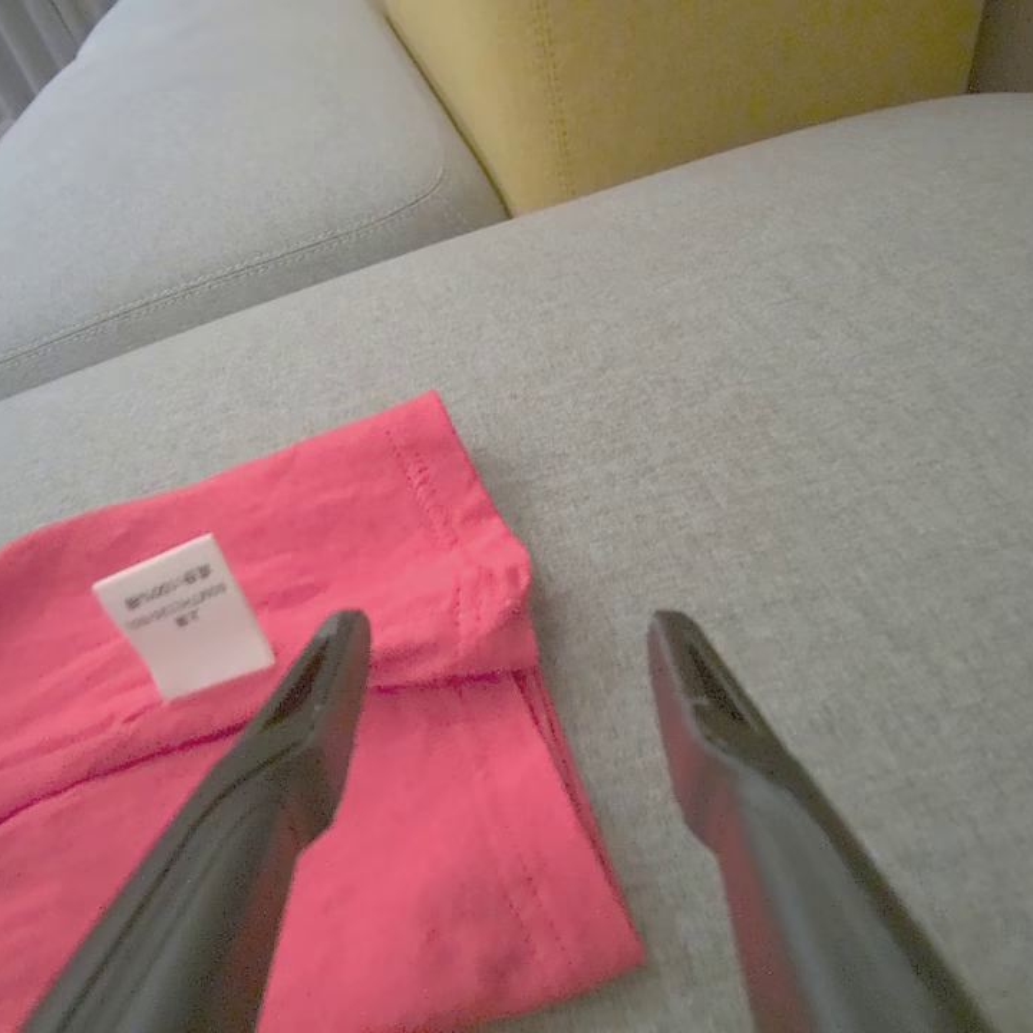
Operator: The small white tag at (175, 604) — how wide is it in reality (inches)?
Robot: 1.0 inches
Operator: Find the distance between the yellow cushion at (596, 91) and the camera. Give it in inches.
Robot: 16.2 inches
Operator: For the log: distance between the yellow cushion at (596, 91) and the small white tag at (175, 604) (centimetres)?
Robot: 41.0 centimetres
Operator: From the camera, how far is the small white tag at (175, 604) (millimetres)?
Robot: 149 millimetres
